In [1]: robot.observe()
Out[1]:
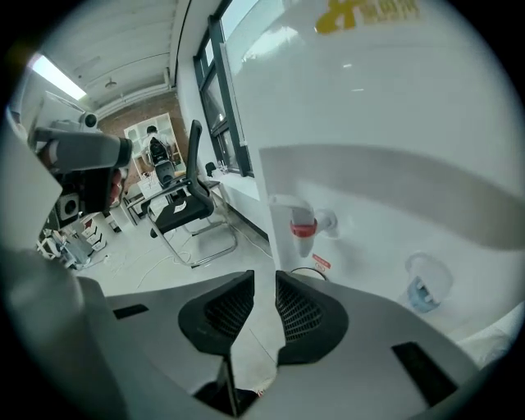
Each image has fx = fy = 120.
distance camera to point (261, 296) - 26.8 inches.
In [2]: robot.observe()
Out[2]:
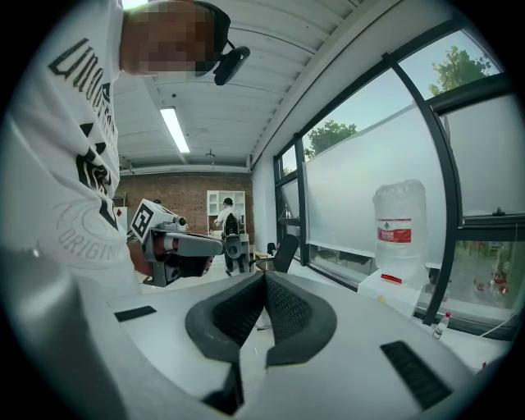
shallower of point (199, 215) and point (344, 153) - Point (344, 153).
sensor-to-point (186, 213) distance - 118.0 inches.
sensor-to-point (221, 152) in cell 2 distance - 113.1 inches.
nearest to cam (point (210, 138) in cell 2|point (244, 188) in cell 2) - Point (210, 138) in cell 2.
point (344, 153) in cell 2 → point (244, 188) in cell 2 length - 109.1 inches.
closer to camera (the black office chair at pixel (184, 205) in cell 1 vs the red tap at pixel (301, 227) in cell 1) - The red tap.
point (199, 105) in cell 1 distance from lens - 61.4 inches.
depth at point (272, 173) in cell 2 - 109.9 inches.
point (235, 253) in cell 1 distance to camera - 39.7 inches.
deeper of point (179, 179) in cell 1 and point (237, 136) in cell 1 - Point (237, 136) in cell 1.
